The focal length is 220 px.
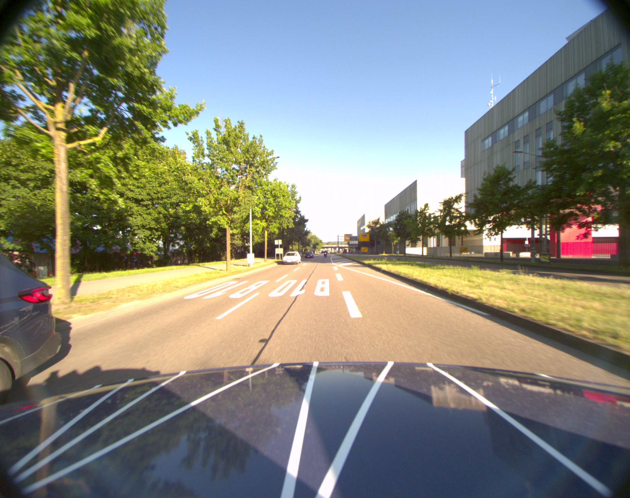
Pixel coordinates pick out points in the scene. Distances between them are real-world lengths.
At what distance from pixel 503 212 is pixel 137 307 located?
30295mm

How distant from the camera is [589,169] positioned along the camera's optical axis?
1620 cm

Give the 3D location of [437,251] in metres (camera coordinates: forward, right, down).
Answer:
(52.03, 28.46, 0.05)

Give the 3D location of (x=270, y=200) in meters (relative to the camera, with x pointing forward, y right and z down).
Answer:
(21.81, -4.54, -5.01)

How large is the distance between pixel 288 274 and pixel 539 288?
40.4 ft

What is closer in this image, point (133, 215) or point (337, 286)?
point (337, 286)

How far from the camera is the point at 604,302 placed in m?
5.46

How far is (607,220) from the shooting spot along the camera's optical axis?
15006 mm

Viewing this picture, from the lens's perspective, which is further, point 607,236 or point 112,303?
point 607,236

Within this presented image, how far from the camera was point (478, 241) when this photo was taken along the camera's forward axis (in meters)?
64.3

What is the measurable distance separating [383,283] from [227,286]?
24.4 feet

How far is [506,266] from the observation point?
21857 mm

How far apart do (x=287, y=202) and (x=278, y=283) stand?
14.7 m

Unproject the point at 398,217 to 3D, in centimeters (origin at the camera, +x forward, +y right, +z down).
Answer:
(5335, 1990, -827)

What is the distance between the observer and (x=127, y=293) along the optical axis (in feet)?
28.8

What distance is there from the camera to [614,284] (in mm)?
9952

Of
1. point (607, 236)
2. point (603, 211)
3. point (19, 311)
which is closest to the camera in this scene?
point (19, 311)

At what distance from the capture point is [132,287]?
9.75 metres

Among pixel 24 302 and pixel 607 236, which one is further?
pixel 607 236

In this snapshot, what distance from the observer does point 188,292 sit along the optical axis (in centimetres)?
881

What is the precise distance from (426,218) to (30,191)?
49056mm

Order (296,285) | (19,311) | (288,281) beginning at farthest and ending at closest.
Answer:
(288,281) > (296,285) > (19,311)

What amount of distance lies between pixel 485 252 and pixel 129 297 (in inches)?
1748
